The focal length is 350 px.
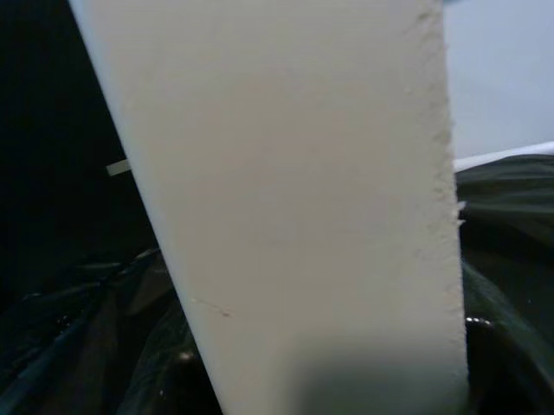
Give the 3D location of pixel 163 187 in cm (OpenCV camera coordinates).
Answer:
(-1.8, -0.3, 5.5)

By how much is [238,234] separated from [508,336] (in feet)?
0.15

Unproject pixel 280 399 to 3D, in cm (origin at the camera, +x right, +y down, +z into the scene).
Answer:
(0.0, 3.3, 5.9)

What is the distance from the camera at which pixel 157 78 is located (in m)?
0.06

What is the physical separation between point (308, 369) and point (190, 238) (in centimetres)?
2.9

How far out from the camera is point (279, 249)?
0.182ft

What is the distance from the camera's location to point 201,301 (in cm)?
5.6

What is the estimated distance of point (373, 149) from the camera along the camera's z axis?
0.05 metres

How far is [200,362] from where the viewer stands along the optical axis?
6.2 centimetres

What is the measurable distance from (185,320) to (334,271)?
30 millimetres

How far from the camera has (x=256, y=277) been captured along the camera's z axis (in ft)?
0.18

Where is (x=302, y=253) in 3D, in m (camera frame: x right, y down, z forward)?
(0.004, 0.008, 0.055)

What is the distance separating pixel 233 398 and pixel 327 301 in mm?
23

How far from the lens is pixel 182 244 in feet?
0.18

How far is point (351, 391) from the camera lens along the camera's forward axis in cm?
5.9

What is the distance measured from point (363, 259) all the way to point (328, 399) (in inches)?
0.99

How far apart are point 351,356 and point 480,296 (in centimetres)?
2.5

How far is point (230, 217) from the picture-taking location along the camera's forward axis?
55 millimetres
